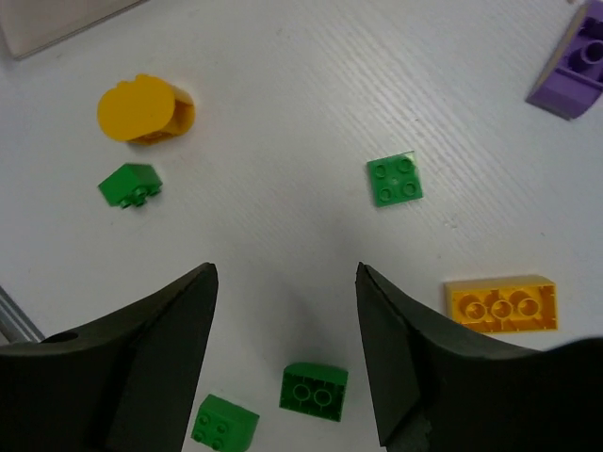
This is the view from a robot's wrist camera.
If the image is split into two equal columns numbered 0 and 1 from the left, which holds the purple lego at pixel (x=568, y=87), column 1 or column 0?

Column 1.

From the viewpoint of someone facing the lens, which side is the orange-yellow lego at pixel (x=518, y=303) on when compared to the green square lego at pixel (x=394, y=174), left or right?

Left.

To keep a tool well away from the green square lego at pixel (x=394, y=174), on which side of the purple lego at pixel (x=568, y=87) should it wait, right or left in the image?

Right.

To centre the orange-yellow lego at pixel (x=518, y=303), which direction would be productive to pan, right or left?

Right.

